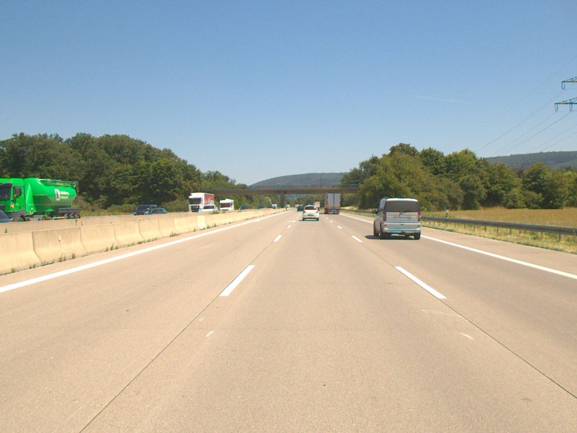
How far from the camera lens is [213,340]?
790 centimetres

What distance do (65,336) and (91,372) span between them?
1.85m

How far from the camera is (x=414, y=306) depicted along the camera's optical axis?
411 inches

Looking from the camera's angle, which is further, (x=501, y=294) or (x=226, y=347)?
(x=501, y=294)

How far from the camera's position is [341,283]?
1346 cm

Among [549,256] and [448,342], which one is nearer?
[448,342]

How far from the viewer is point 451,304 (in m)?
10.6

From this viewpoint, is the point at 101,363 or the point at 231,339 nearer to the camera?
the point at 101,363

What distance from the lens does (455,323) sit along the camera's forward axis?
899 centimetres

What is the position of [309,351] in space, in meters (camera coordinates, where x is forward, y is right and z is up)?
(7.25, 0.23, -1.37)

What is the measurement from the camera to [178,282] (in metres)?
13.8

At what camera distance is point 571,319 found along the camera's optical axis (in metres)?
9.32

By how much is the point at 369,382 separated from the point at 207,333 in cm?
275

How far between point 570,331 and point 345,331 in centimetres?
287

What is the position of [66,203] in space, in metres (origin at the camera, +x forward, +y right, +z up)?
(56.25, -18.05, 1.01)

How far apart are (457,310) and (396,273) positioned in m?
5.52

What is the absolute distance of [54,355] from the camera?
23.3 feet

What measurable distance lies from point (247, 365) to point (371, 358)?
1271mm

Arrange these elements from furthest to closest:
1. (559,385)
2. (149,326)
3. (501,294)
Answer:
(501,294), (149,326), (559,385)

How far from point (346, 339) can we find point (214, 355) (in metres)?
1.63

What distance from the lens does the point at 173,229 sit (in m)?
34.0

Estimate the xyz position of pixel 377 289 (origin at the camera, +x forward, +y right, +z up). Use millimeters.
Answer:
(12656, 1668, -1290)

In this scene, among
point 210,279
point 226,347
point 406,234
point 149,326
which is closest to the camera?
point 226,347
